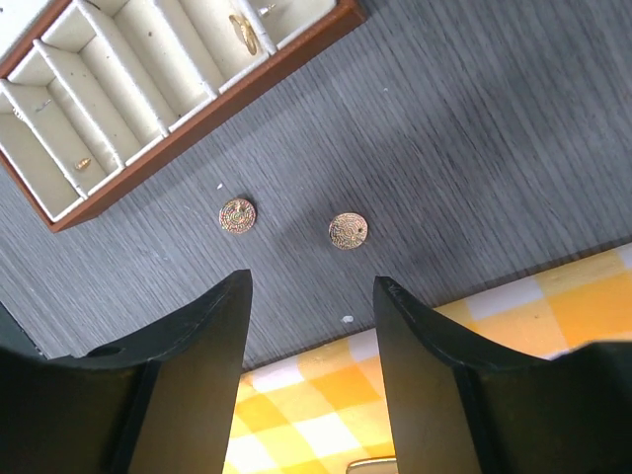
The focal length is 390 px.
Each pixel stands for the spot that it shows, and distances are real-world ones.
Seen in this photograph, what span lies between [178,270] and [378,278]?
0.101 metres

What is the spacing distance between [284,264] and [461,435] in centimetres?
11.6

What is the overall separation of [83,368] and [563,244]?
15.0 cm

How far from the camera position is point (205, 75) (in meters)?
0.131

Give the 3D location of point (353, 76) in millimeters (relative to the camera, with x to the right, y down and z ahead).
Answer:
(13, -57, 137)

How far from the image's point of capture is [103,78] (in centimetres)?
15.8

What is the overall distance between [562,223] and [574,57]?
0.054 m

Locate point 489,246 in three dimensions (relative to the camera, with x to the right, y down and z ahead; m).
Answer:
(0.065, 0.004, 0.145)

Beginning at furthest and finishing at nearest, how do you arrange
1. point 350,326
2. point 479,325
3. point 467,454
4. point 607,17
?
point 350,326, point 479,325, point 607,17, point 467,454

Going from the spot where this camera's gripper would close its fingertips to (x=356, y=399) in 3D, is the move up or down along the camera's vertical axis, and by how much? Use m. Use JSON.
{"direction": "down", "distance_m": 0.057}

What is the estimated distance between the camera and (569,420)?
0.039 meters

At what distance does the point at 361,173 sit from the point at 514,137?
54mm

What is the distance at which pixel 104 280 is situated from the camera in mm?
202

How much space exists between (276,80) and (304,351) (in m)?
0.120

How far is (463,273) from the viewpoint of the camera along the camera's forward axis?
0.151 m

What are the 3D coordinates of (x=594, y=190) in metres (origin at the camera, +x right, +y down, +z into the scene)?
(0.094, -0.016, 0.130)

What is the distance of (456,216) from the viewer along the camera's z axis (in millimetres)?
145

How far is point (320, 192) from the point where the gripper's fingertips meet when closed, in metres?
0.036

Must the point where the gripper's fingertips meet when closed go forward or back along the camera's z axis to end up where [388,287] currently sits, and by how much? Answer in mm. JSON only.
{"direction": "back", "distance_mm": 24}

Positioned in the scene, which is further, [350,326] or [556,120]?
[350,326]

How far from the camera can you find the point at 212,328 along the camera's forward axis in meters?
0.096

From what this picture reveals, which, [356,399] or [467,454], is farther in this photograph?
[356,399]

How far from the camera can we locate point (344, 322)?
0.173 metres

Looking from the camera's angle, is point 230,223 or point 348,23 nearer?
point 348,23

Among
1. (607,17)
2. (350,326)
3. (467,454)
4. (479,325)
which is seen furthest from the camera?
(350,326)

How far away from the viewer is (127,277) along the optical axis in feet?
0.646

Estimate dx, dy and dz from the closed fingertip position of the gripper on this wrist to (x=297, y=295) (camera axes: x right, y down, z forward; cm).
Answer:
(-0.6, 0.9, 2.5)
